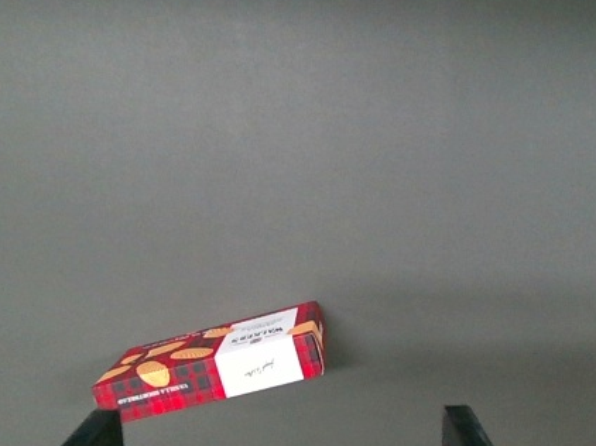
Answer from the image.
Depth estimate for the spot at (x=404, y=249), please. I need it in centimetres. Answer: 55.3 centimetres
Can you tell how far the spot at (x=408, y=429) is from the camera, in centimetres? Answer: 58.2 centimetres
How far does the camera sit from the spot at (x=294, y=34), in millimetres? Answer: 529 millimetres
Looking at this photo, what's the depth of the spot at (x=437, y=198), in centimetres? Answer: 54.3 centimetres
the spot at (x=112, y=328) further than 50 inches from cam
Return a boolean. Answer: false
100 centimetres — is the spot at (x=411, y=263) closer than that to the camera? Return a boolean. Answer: true
